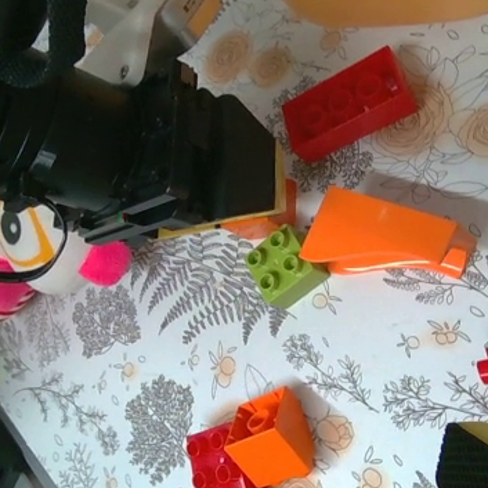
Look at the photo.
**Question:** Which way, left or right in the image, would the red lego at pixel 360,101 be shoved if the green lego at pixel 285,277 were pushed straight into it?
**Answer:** right

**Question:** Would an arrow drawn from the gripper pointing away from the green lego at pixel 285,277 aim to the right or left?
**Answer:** left

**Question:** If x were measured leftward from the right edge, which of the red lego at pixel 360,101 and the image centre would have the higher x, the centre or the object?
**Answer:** the centre

